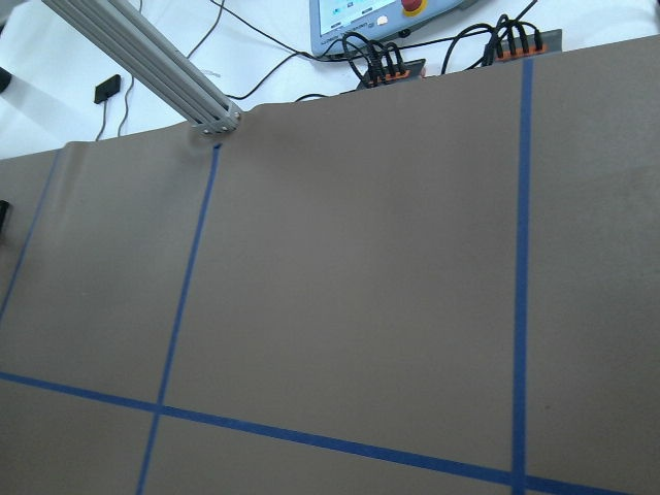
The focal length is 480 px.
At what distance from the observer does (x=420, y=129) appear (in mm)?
523

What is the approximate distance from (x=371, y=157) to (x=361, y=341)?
0.208 metres

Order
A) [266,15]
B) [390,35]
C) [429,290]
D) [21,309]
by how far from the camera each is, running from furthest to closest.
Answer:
[266,15]
[21,309]
[390,35]
[429,290]

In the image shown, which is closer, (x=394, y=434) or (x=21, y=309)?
(x=394, y=434)

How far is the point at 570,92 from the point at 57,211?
780mm

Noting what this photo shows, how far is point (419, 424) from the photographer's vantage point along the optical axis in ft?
1.359

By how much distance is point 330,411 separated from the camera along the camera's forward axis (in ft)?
1.496

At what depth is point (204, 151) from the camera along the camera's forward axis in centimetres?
68.0

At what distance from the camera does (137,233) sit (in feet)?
2.245

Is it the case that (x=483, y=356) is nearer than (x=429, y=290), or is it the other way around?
(x=483, y=356)

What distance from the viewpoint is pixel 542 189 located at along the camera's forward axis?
437mm

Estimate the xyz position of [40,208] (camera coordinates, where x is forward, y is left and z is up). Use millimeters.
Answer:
(832, 507, 65)

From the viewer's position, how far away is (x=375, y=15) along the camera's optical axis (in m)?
0.723

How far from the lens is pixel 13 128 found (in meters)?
1.230

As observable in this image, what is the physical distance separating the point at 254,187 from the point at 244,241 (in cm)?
7.5

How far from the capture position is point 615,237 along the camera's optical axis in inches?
15.54

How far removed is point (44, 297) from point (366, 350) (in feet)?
1.814

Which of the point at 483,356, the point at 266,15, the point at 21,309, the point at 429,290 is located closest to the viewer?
the point at 483,356

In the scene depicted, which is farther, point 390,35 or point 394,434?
point 390,35

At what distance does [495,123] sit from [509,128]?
16 millimetres

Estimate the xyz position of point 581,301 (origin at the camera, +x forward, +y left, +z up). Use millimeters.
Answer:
(390, -206, -46)

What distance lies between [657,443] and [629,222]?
0.563 ft

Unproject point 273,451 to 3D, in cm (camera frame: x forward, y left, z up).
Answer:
(46.9, 5.6, -20.3)
